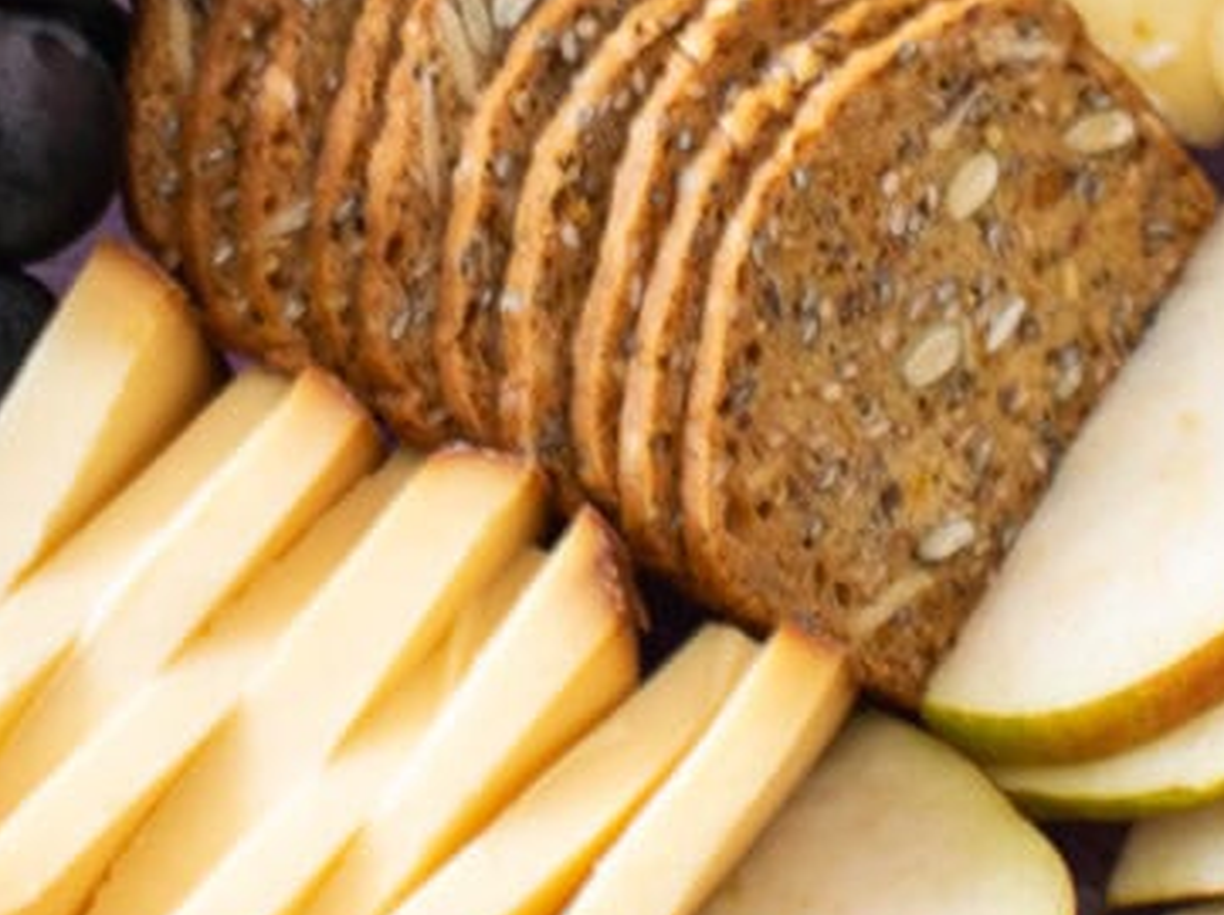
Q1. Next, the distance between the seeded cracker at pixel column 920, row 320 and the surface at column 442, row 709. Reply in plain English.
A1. Estimated: 5.8 centimetres.

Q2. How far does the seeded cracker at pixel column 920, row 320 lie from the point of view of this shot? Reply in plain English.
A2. Approximately 44.9 centimetres.

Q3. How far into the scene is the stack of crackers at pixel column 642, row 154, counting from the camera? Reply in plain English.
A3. The stack of crackers at pixel column 642, row 154 sits about 44.2 centimetres away.

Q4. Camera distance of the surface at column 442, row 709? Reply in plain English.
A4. That's 42.6 centimetres.

